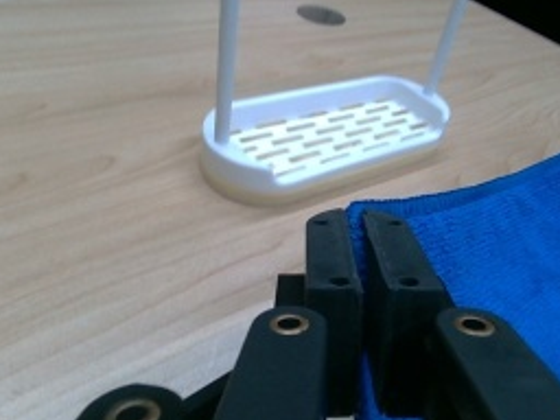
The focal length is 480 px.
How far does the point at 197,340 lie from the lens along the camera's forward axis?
0.621 ft

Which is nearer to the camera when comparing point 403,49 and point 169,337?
point 169,337

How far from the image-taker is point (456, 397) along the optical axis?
61 millimetres

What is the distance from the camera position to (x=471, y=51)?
0.470 meters

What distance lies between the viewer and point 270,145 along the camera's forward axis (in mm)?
272

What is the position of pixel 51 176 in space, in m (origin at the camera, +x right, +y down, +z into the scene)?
(-0.115, -0.017, 0.246)

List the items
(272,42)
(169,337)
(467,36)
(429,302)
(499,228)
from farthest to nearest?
(467,36) > (272,42) > (169,337) > (499,228) > (429,302)

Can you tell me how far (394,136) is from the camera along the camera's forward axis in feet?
0.985

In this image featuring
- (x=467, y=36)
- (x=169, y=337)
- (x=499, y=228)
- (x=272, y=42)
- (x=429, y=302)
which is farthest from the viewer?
(x=467, y=36)

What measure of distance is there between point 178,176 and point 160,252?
56 millimetres

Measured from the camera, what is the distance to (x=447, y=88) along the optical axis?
394 millimetres

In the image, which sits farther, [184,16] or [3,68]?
[184,16]

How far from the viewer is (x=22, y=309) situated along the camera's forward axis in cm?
18.9

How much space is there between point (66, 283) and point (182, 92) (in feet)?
0.549

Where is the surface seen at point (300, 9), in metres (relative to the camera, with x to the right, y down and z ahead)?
(0.021, -0.199, 0.476)

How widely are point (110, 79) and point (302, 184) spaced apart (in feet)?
0.532

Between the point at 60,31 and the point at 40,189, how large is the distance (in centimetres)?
18.2

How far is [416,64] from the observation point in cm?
42.1

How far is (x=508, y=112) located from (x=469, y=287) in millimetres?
284

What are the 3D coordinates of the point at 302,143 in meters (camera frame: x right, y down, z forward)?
(0.014, -0.039, 0.279)

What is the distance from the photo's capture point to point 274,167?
10.12 inches

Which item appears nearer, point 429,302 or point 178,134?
point 429,302

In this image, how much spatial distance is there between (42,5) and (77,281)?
291mm
